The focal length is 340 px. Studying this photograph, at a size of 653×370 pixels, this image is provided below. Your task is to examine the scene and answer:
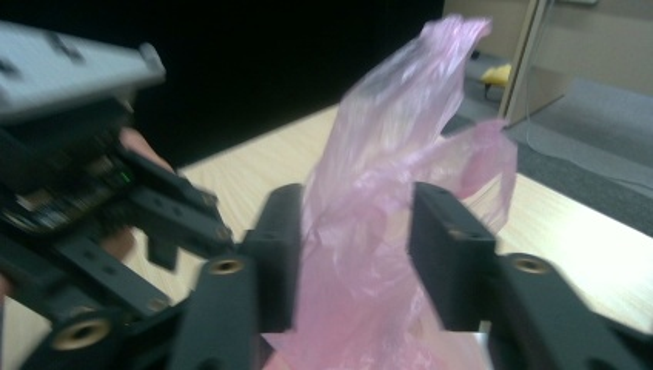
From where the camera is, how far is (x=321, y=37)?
102.2 centimetres

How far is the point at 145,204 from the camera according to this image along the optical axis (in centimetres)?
15.2

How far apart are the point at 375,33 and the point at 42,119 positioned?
1.17 metres

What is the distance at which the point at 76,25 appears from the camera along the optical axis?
0.66m

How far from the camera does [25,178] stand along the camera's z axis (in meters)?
0.12

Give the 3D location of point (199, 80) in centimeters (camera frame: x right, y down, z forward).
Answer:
(-32.2, -26.4, 85.0)

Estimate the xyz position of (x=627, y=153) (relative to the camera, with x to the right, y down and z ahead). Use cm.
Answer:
(127.5, -13.3, 140.5)

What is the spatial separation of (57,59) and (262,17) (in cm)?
86.1

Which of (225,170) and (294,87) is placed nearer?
(225,170)

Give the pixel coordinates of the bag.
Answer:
(384, 176)

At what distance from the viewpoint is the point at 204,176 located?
50.3 centimetres

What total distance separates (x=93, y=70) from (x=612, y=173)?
1721mm

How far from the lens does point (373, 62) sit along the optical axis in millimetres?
1192

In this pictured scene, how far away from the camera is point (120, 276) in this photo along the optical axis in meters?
0.13

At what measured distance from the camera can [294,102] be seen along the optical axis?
1.05 meters

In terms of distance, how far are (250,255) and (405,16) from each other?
1.31m

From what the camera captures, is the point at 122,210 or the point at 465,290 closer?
the point at 465,290

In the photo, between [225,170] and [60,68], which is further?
[225,170]
